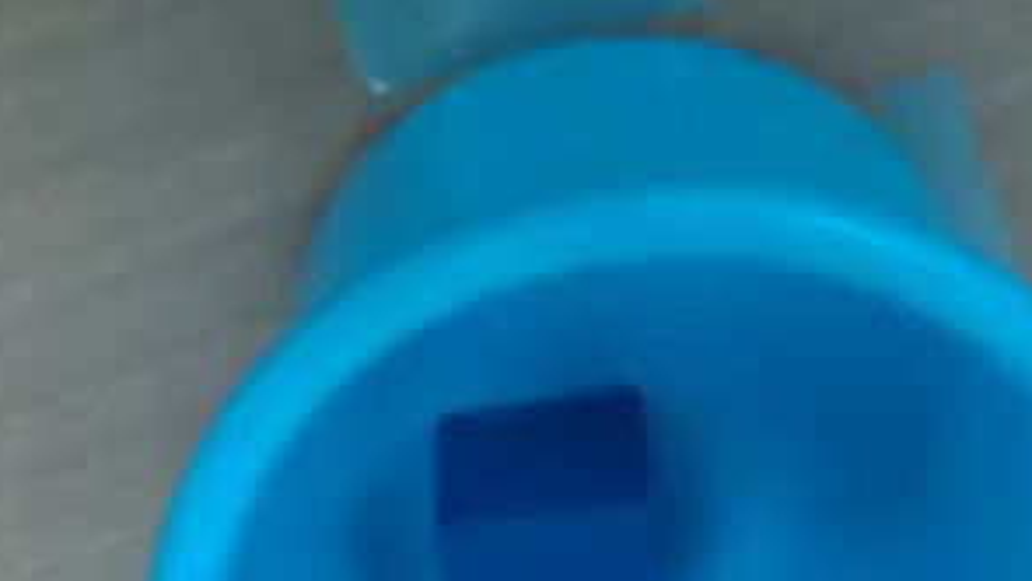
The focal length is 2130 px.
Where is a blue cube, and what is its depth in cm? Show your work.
Pixel: (550, 519)
Endpoints: (438, 566), (670, 529)
Size in the image = sqrt((670 - 438)**2 + (566 - 529)**2) = 235 px
Actual size ~ 2.7 cm
Distance = focal length * actual size / size in the image = 2130 * 2.7 / 235 = 24.5 cm
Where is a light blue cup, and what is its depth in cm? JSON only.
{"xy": [900, 456], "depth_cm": 26.0}
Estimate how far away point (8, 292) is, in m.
0.272
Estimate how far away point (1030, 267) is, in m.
0.267
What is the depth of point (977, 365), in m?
0.236
